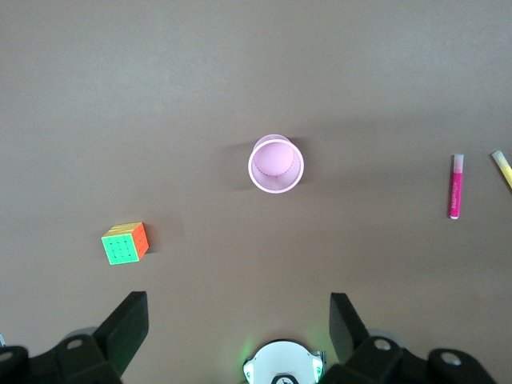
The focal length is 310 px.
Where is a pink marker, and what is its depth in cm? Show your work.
Position in the image: (458, 158)
Endpoints: (454, 218), (459, 155)
Size in pixels = sqrt((459 - 454)**2 + (218 - 155)**2) = 63 px
Physical size ~ 12.9 cm
Distance = focal length * physical size / size in pixels = 310 * 12.9 / 63 = 63.5 cm
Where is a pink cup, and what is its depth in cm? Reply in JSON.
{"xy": [276, 162], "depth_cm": 59.0}
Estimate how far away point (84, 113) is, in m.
0.576
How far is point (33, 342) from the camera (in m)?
0.732
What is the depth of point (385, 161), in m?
0.600
